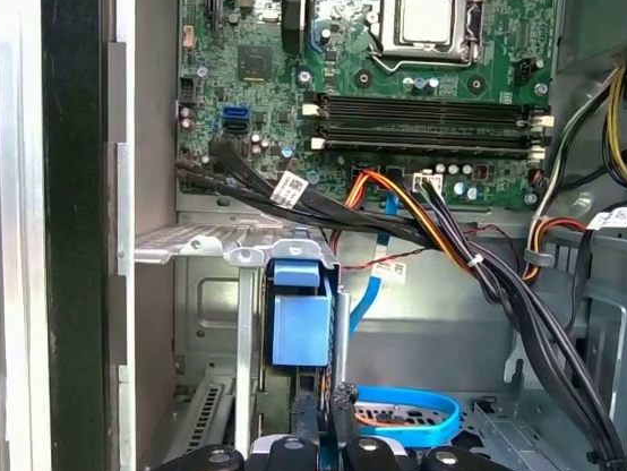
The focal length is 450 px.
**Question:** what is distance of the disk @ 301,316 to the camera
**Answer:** 16.6 centimeters

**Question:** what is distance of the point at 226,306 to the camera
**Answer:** 32.0 centimeters

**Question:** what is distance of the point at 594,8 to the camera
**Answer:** 27.7 centimeters

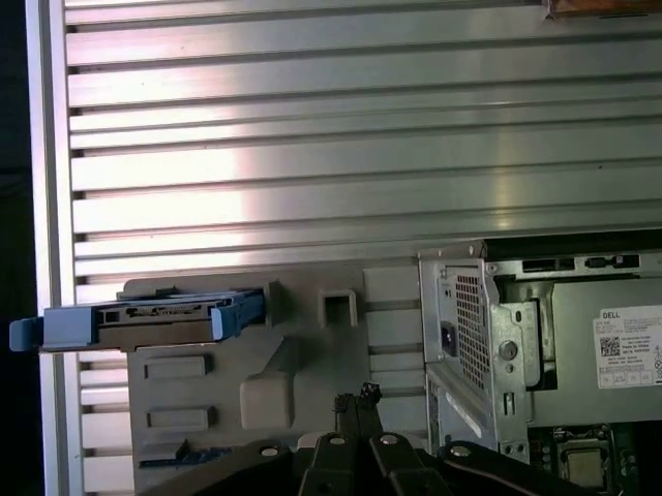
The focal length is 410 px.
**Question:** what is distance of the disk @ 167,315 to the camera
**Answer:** 22.3 centimeters

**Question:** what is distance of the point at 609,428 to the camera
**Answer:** 35.1 centimeters

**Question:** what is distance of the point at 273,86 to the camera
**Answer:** 37.9 centimeters

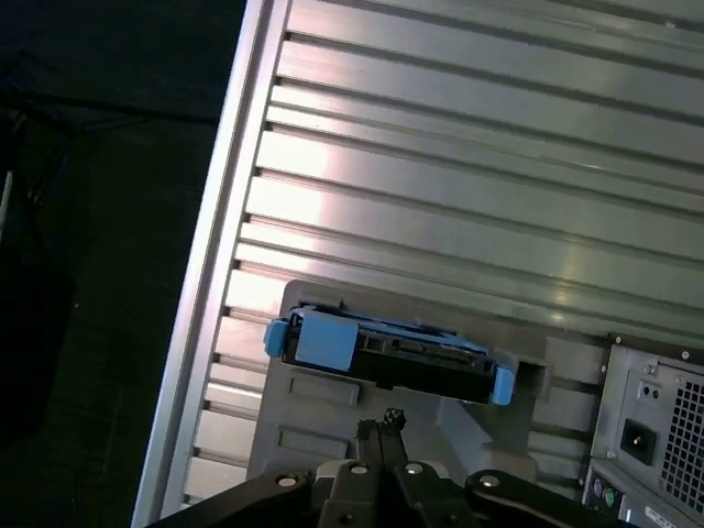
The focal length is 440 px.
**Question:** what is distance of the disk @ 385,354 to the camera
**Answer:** 20.6 centimeters

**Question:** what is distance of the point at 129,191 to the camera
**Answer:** 118.2 centimeters

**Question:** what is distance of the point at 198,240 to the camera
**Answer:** 36.4 centimeters

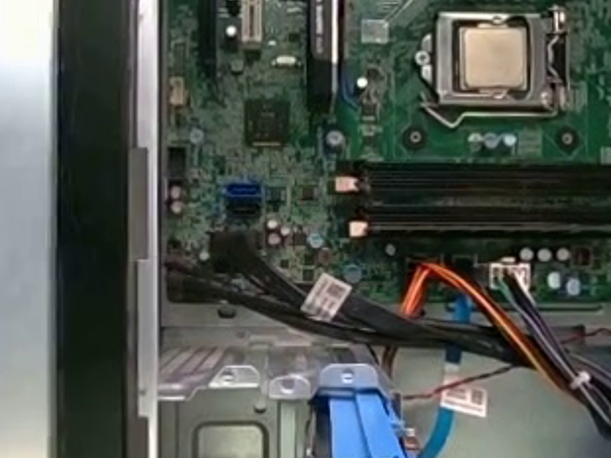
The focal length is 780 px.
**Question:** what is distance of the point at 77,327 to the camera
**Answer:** 21.3 centimeters

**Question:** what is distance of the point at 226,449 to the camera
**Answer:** 38.2 centimeters

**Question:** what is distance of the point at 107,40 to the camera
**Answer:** 21.8 centimeters

